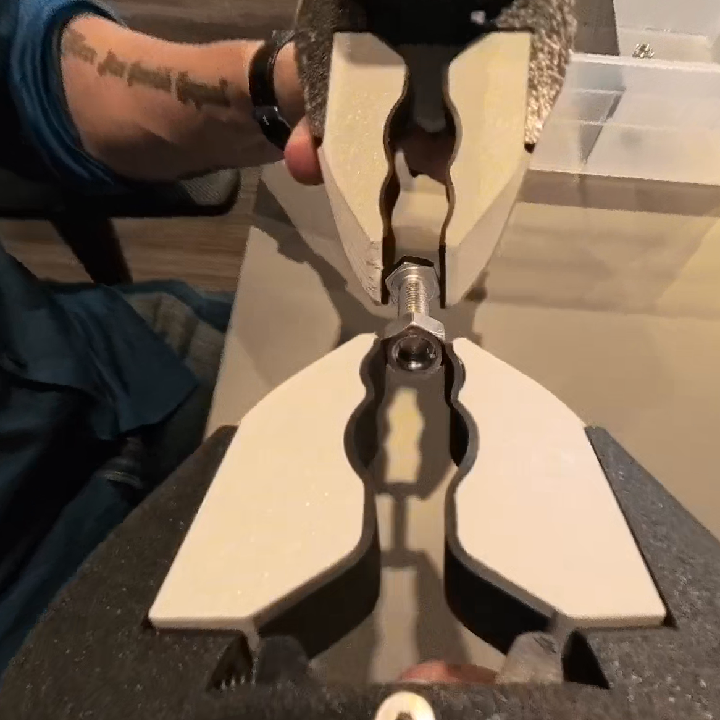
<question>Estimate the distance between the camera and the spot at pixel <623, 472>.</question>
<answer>7.9 cm or so.</answer>
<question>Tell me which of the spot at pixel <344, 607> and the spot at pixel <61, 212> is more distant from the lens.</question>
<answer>The spot at pixel <61, 212> is farther.</answer>
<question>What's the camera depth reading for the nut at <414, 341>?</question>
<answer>Its depth is about 13.8 cm.</answer>
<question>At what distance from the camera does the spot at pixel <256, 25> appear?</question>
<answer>177.5 cm or so.</answer>
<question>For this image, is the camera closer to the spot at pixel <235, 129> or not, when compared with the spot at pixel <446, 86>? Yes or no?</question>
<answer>No.</answer>
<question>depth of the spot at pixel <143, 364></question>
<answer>Estimated at 50.4 cm.</answer>
